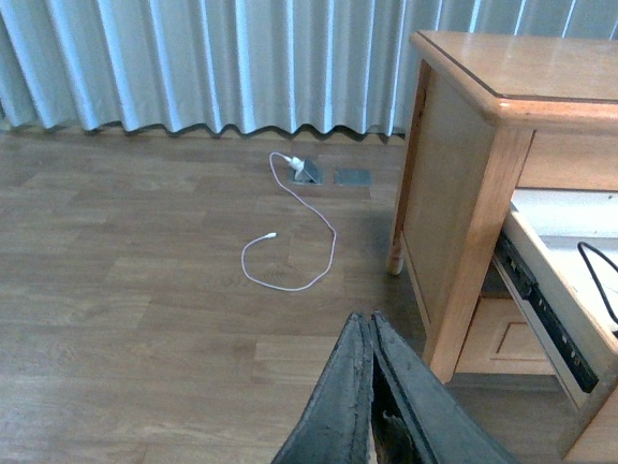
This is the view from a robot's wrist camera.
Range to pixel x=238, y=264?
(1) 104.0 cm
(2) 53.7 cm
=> (1) 104.0 cm
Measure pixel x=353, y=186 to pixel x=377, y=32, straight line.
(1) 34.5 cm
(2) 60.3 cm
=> (2) 60.3 cm
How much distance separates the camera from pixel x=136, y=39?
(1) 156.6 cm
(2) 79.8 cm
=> (1) 156.6 cm
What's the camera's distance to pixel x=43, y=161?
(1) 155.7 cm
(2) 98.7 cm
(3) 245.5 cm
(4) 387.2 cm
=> (1) 155.7 cm
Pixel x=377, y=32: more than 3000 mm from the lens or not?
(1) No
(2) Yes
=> (1) No
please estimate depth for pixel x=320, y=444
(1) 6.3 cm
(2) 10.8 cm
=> (1) 6.3 cm
